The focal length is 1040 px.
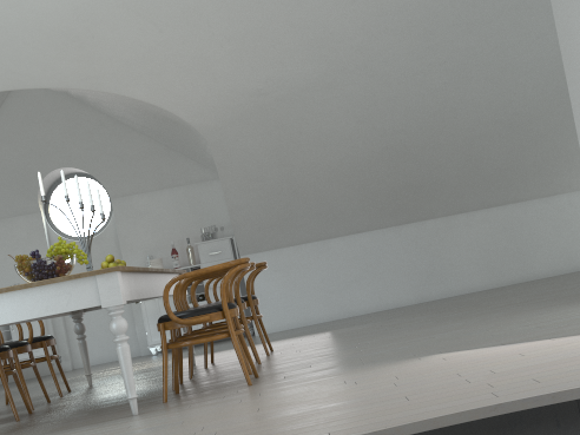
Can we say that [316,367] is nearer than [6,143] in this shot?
Yes

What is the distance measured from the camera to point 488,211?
463 inches

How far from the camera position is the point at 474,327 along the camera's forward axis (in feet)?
22.6

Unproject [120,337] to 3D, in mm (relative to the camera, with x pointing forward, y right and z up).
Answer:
(5656, -892, -640)

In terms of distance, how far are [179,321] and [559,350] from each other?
7.50 ft

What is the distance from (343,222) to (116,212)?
2.78 meters

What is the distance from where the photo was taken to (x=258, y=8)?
9173 mm

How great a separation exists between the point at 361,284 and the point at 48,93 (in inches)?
154

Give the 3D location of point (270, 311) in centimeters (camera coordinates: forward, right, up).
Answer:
(1171, -21, -105)

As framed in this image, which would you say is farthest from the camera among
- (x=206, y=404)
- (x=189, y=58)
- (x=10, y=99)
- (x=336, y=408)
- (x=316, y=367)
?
(x=10, y=99)

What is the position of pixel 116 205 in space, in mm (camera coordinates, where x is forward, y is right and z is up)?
(12510, -2016, 133)

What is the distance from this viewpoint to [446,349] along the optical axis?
577 cm

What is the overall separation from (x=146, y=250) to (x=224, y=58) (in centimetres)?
362

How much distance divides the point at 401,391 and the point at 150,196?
8.48 metres

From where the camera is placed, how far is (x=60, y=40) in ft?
30.0

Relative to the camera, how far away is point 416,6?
30.8 ft

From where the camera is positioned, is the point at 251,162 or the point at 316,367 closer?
the point at 316,367

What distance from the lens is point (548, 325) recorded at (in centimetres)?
591

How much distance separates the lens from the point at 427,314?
30.8ft

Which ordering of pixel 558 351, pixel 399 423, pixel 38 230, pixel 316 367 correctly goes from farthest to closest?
1. pixel 38 230
2. pixel 316 367
3. pixel 558 351
4. pixel 399 423

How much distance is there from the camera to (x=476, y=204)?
11677mm

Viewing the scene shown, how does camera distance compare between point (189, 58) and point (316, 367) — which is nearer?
point (316, 367)

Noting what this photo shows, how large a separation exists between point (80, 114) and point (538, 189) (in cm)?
510
